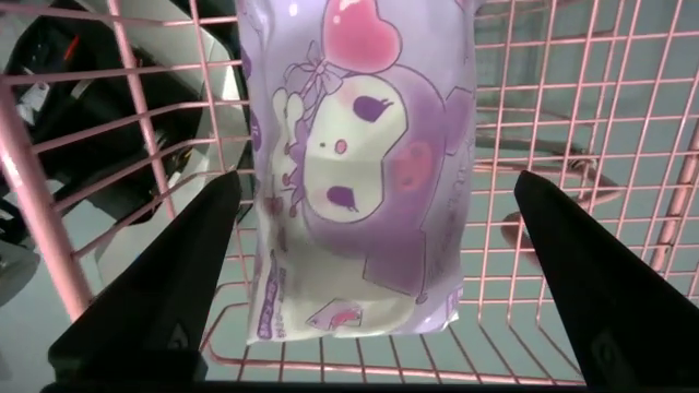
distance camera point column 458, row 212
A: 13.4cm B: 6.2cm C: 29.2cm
A
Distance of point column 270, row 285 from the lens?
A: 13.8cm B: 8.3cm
A
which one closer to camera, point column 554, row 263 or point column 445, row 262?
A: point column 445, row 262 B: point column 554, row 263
B
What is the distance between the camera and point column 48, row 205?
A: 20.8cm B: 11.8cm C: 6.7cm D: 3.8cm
B
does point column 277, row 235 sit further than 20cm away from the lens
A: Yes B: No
B
